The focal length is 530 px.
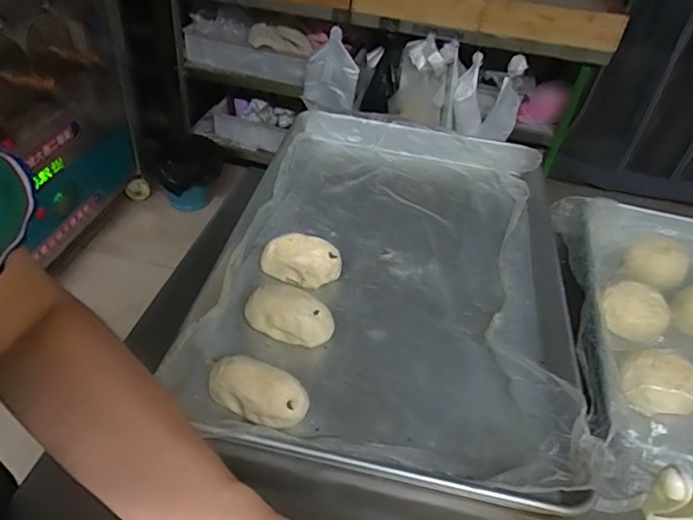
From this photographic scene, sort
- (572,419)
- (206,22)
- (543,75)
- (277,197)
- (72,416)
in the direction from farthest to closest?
(206,22) → (543,75) → (277,197) → (572,419) → (72,416)

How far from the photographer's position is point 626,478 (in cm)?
48.7

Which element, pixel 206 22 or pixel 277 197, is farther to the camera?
pixel 206 22

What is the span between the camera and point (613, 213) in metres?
0.78

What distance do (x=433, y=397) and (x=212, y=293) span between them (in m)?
0.26

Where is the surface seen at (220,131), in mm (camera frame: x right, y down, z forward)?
(-573, -588, 2386)

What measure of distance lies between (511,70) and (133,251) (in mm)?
1550

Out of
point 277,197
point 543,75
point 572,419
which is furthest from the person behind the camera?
point 543,75

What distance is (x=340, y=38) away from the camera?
1.90 metres

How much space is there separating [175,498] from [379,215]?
1.796 feet

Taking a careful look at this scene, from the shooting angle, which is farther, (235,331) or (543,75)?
(543,75)

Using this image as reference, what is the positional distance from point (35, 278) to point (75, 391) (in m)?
0.08

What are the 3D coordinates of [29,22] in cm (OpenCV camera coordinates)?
(-91.9, -68.9, 148.8)

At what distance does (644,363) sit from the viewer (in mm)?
576

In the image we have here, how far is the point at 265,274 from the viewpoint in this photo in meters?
0.66

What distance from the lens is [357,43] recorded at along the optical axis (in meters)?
1.95

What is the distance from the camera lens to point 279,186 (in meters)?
0.78

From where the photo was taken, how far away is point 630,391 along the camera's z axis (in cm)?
57.2

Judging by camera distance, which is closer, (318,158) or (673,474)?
(673,474)

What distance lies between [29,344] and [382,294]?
16.47 inches

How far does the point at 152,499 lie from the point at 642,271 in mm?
671

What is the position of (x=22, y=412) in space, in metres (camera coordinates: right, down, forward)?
(-0.211, 0.100, 0.340)

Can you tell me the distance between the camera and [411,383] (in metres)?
0.57
